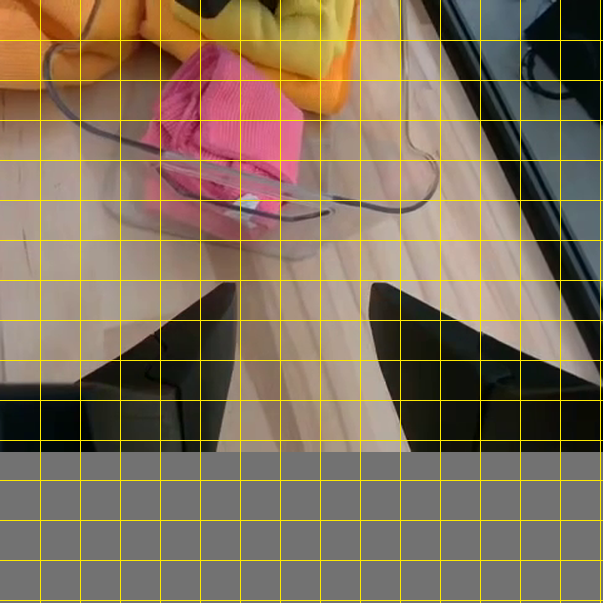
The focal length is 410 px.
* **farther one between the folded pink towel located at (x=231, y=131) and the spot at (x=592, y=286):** the spot at (x=592, y=286)
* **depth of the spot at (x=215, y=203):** 23.1cm
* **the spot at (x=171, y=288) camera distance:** 23.3cm
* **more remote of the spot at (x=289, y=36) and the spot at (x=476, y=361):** the spot at (x=289, y=36)
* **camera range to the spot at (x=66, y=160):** 23.6cm
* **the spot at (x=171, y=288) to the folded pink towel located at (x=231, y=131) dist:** 9.6cm
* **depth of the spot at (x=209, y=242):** 25.1cm
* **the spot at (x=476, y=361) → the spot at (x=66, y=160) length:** 24.7cm
